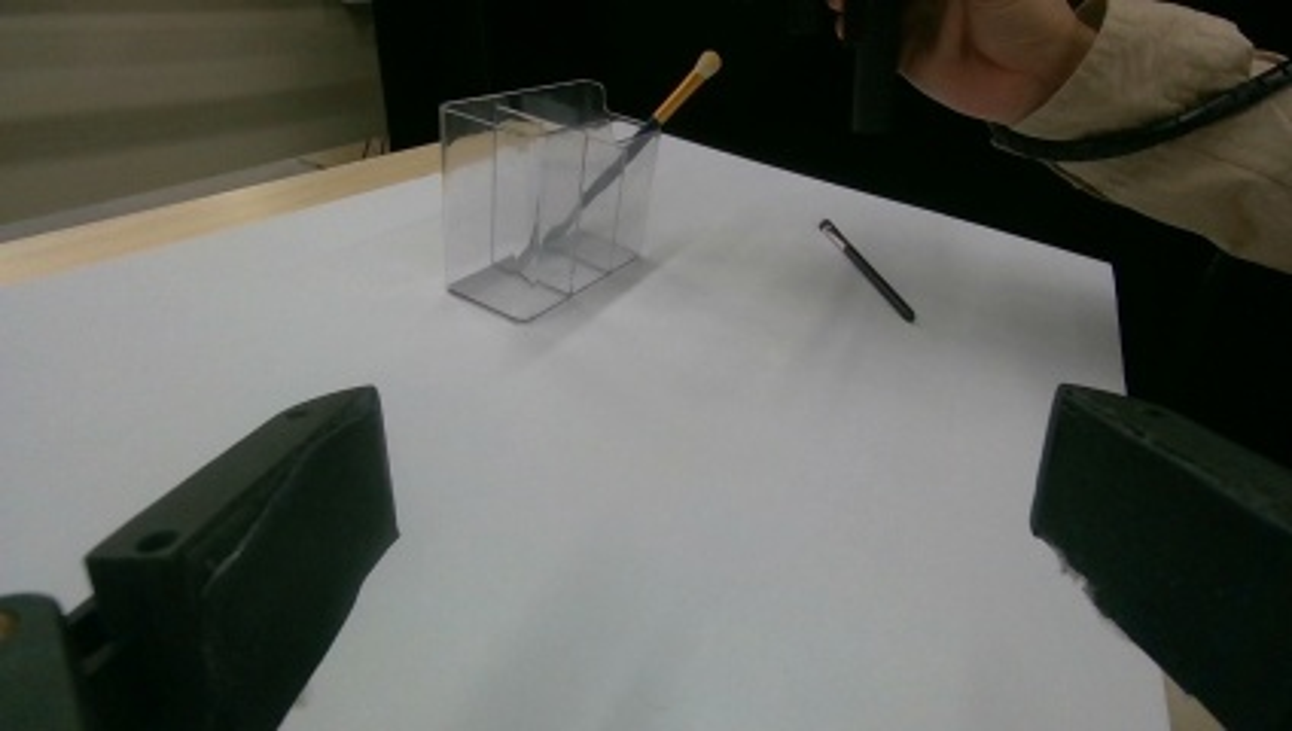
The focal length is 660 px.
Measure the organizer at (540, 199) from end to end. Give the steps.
Physical size ≈ 12.6 cm
Edges: (547, 88), (555, 304)
Apparent size = sqrt((555 - 547)^2 + (304 - 88)^2) = 216 px
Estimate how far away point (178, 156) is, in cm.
138.0
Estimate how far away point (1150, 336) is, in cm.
75.1
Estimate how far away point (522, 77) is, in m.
1.26
